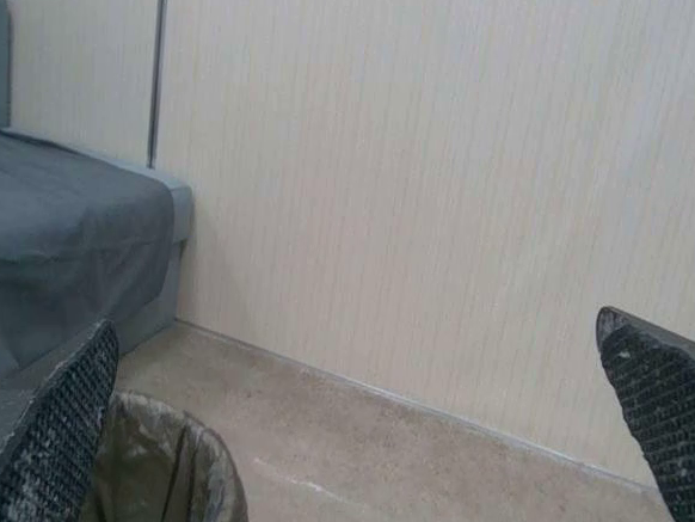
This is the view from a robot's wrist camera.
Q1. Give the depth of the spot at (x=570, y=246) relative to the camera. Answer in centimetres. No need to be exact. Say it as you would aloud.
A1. One hundred twenty centimetres

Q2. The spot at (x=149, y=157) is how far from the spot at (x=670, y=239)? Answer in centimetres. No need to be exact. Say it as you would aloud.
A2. One hundred thirteen centimetres

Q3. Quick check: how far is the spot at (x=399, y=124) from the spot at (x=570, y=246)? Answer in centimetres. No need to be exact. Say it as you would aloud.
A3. Thirty-nine centimetres

